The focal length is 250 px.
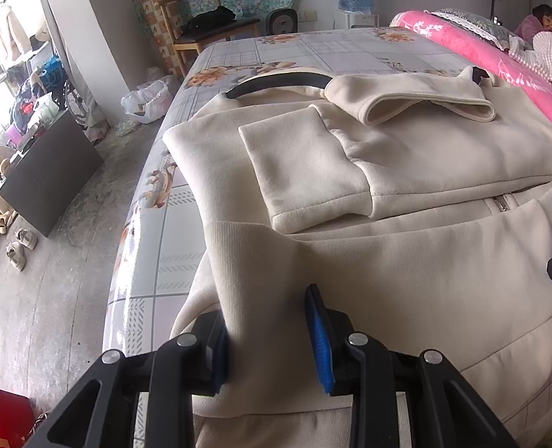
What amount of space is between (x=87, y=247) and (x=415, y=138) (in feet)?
3.682

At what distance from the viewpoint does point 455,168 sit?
0.504ft

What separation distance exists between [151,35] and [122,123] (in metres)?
0.701

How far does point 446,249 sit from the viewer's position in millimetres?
125

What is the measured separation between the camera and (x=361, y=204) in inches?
5.77

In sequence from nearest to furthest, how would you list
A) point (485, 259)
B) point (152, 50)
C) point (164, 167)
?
point (485, 259), point (164, 167), point (152, 50)

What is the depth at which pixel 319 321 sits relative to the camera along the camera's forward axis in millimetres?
87

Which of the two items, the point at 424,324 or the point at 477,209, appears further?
the point at 477,209

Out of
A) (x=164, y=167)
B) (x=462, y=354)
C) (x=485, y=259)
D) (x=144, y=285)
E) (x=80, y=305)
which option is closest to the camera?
(x=462, y=354)

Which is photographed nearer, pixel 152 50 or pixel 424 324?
pixel 424 324

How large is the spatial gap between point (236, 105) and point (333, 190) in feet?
0.496

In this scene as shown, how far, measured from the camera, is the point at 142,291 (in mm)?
154

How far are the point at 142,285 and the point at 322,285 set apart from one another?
0.400 ft

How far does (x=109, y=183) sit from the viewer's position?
104.2cm

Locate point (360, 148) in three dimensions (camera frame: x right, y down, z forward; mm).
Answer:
(61, -54, 170)

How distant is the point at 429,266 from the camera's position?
0.401ft

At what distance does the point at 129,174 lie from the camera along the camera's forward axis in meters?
1.048

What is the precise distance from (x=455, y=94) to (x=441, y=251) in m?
0.199

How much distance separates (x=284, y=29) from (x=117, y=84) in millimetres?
1139

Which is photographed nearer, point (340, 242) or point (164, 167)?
point (340, 242)

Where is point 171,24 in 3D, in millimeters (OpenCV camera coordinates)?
(-623, -1216, 1088)

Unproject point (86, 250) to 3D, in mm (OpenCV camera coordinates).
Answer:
(-779, 103, 829)

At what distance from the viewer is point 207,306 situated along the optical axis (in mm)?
113
